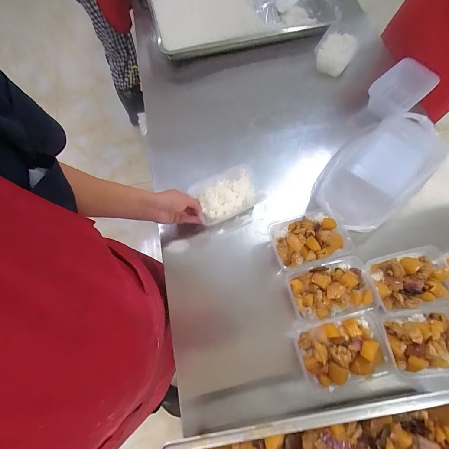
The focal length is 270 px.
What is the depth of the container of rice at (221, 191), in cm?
65.6
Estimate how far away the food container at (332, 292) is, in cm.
55.3
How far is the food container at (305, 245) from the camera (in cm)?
58.9
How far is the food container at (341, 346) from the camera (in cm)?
50.4
